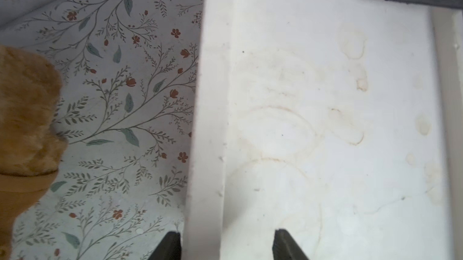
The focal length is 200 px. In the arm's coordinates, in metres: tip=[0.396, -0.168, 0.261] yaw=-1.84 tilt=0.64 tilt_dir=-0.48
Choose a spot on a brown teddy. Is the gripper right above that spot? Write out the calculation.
Brown teddy: pixel (8, 147)
Spot straight below the gripper: (231, 233)
Gap right in the picture ≈ -0.229 m
Gap up in the picture ≈ 0.049 m
Picture right, in the arm's axes = (cos(yaw), sin(yaw)) = (cos(-1.84), sin(-1.84)) = (-0.266, -0.964)
Picture up, in the arm's axes = (-sin(yaw), cos(yaw)) = (0.964, -0.266)
Move = gap right × picture right + gap up × picture up = -0.229 × (-0.266, -0.964) + 0.049 × (0.964, -0.266) = (0.108, 0.208) m
New position = tip + move = (0.396, -0.168) + (0.108, 0.208) = (0.504, 0.040) m
Distance to move = √(0.108² + 0.208²) = 0.234 m
Lined up (within 0.02 m)? 0.234 ≥ 0.02, so no
